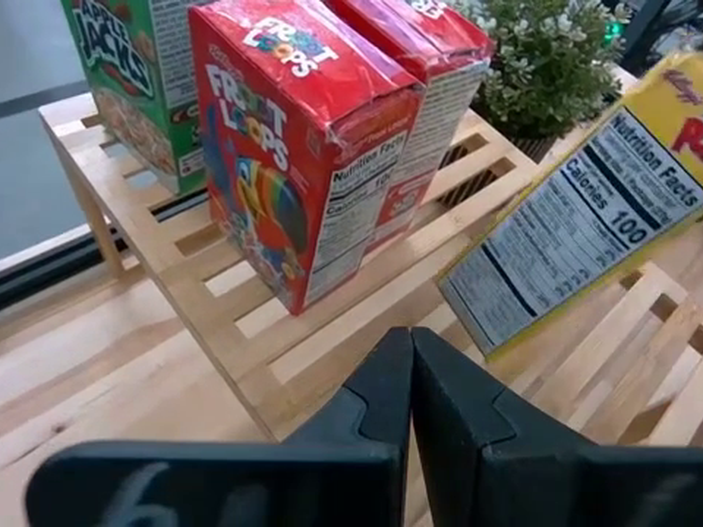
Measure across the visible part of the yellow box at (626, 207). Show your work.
Real size ≈ 4.2 cm
Endpoints: (580, 143), (653, 244)
Apparent size = √((653 - 580)² + (244 - 143)²) = 125 px
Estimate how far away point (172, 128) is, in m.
0.216
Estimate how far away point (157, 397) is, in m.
0.357
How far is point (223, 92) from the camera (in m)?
0.168
